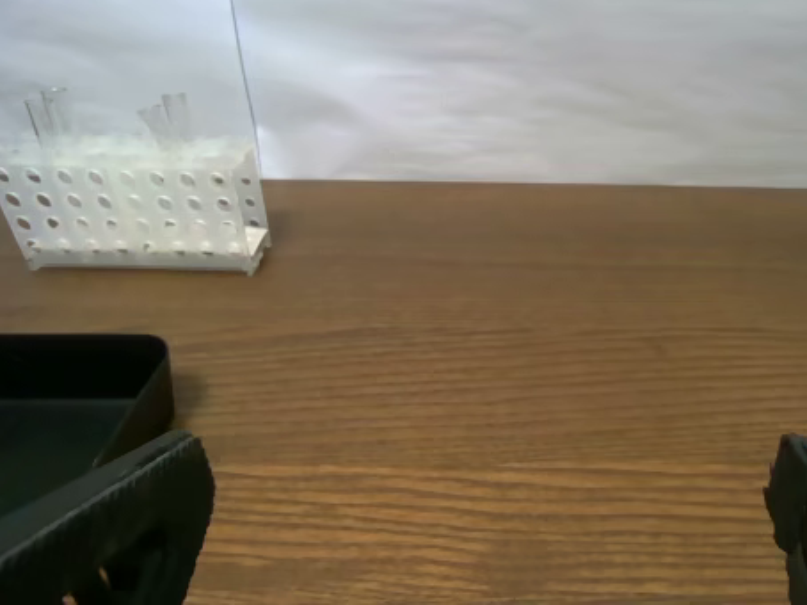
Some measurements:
The black tray seen at (47, 403) — how far ahead of the fingertips along the approach axis in inches?
Answer: 7.4
Would a move to the left bring the gripper in line with the black tray seen at (47, 403)?
Answer: Yes.
